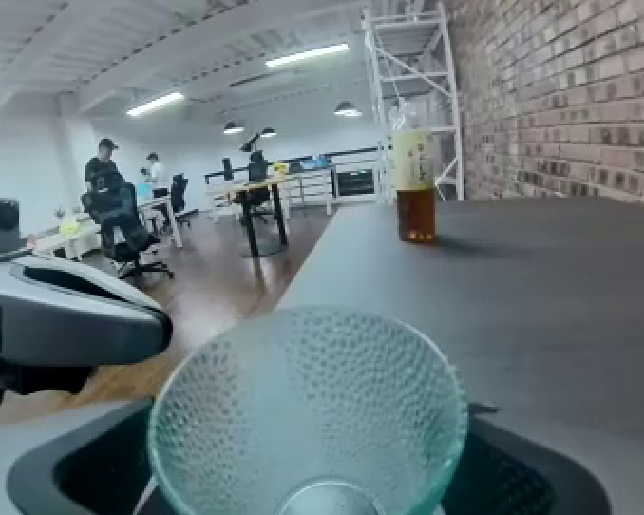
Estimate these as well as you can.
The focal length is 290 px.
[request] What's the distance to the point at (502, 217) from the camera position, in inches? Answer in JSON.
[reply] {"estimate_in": 21.0}
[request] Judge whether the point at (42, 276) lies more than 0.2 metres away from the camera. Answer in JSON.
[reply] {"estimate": false}
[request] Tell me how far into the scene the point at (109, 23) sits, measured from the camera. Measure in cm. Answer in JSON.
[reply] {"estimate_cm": 217.0}
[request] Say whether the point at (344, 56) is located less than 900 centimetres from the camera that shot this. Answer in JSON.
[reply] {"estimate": true}
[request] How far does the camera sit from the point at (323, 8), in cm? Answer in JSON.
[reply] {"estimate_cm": 260.5}
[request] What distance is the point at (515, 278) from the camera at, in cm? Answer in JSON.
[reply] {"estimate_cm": 29.9}
